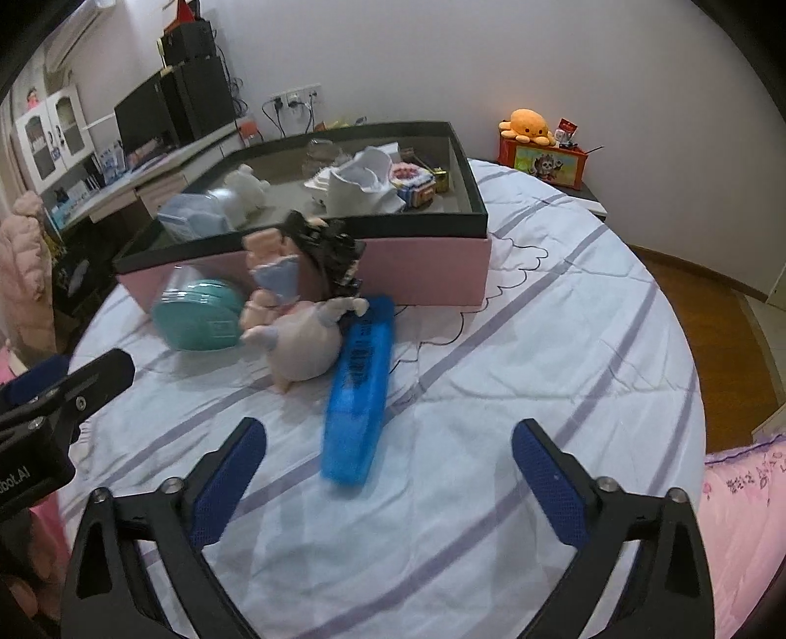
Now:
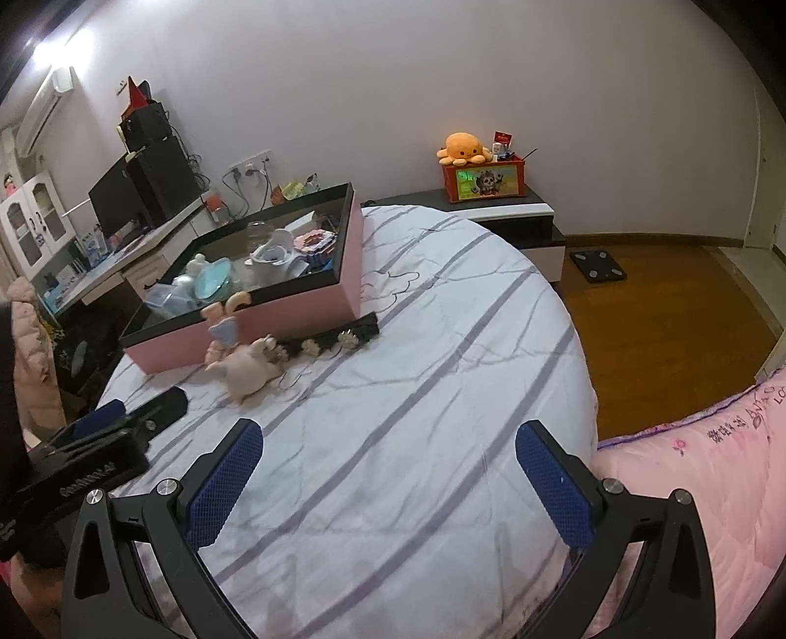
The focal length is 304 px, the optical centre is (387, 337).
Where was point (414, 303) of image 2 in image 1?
[549, 289]
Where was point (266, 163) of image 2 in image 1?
[313, 98]
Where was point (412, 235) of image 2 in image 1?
[524, 201]
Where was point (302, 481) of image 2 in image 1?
[413, 539]
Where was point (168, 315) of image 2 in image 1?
[189, 235]
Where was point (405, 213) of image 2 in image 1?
[506, 173]
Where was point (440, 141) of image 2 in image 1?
[503, 113]
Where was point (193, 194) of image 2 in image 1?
[227, 118]
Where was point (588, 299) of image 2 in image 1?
hidden
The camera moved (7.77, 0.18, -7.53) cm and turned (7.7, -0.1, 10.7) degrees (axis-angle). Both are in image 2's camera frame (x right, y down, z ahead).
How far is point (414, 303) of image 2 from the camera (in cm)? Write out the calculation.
Same point in image 1: (549, 289)
Lens distortion: too large to triangulate
Depth by eye ≈ 25.4 cm
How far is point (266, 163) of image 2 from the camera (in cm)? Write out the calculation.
Same point in image 1: (313, 98)
Lens distortion: too large to triangulate
Depth by eye ≈ 117.8 cm
